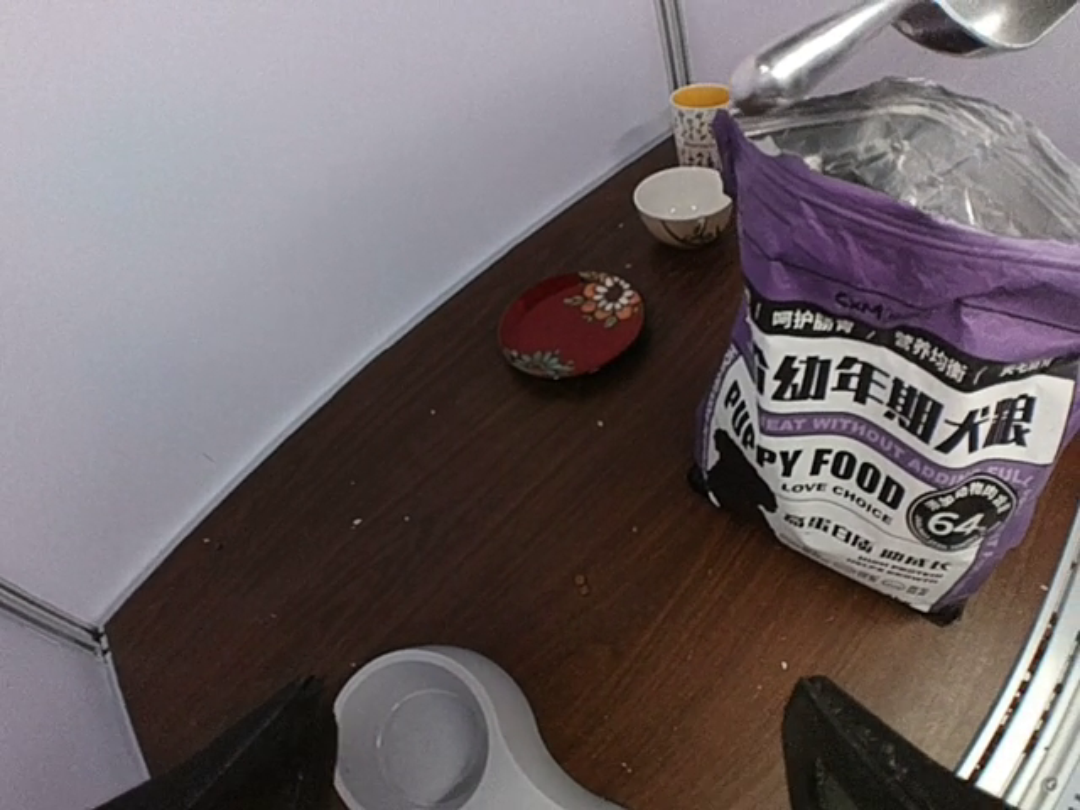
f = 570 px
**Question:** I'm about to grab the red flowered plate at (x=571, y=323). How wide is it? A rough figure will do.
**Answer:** 15 cm

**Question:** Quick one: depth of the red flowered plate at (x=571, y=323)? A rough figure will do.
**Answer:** 60 cm

